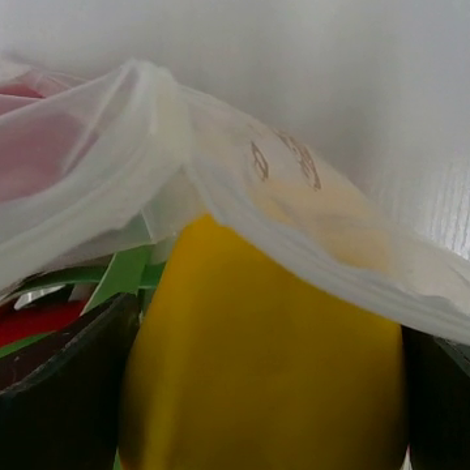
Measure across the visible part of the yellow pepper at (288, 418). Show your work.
Actual size ≈ 6.6 cm
Edge pixels: (131, 354), (400, 465)
Size in the image = √((400 − 131)² + (465 − 354)²) = 291 px
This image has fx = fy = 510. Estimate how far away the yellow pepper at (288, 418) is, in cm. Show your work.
Distance = focal length × actual size / size in the image = 510 × 6.6 / 291 = 11.6 cm
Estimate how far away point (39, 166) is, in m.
0.208
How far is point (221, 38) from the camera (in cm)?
21.0
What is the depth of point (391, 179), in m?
0.208
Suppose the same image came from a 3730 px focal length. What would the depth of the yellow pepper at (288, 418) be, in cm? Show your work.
Distance = focal length × actual size / size in the image = 3730 × 6.6 / 291 = 84.6 cm
